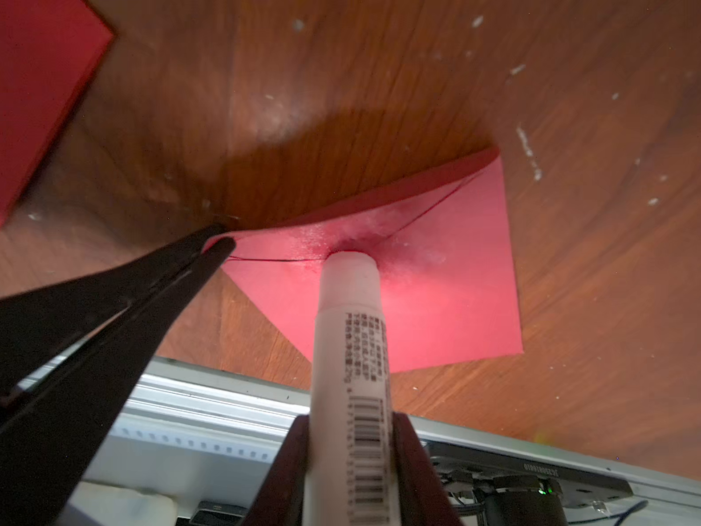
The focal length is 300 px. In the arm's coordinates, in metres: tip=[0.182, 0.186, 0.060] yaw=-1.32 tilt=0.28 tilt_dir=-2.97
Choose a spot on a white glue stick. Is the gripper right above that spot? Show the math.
White glue stick: pixel (350, 483)
Spot straight below the gripper: (360, 300)
Error right in the picture ≈ -0.001 m
Error up in the picture ≈ 0.021 m (as if seen from straight overhead; perspective puts the point's pixel below the landing spot)
Picture right, in the arm's axes = (cos(yaw), sin(yaw)) = (cos(-1.32), sin(-1.32)) = (0.248, -0.969)
Picture up, in the arm's axes = (-sin(yaw), cos(yaw)) = (0.969, 0.248)
Move = error right · picture right + error up · picture up = -0.001 · (0.248, -0.969) + 0.021 · (0.969, 0.248) = (0.020, 0.006) m
Goal = tip + move = (0.182, 0.186) + (0.020, 0.006) = (0.202, 0.192) m
Distance to move = √(0.020² + 0.006²) = 0.021 m
Lined up (within 0.02 m)? 0.021 ≥ 0.02, so no
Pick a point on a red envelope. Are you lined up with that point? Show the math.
Red envelope: pixel (430, 223)
Spot straight below the gripper: (360, 300)
Error right in the picture ≈ 0.024 m
Error up in the picture ≈ 0.040 m
Picture right, in the arm's axes = (cos(yaw), sin(yaw)) = (cos(-1.32), sin(-1.32)) = (0.248, -0.969)
Picture up, in the arm's axes = (-sin(yaw), cos(yaw)) = (0.969, 0.248)
Move = error right · picture right + error up · picture up = 0.024 · (0.248, -0.969) + 0.040 · (0.969, 0.248) = (0.045, -0.013) m
Goal = tip + move = (0.182, 0.186) + (0.045, -0.013) = (0.227, 0.173) m
Distance to move = √(0.045² + (-0.013)²) = 0.047 m
Lined up (within 0.02 m)? 0.047 ≥ 0.02, so no
